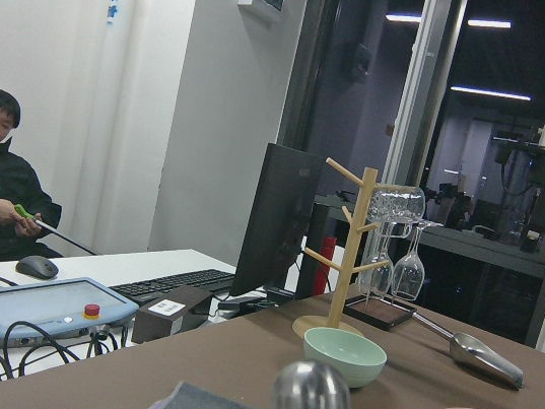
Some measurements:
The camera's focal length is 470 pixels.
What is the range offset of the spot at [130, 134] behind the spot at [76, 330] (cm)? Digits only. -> 149
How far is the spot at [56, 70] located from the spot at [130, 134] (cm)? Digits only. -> 50
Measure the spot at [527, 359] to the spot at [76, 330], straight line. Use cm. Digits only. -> 97
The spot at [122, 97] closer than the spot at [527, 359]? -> No
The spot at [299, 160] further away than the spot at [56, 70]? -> No
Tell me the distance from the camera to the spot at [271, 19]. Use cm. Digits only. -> 267
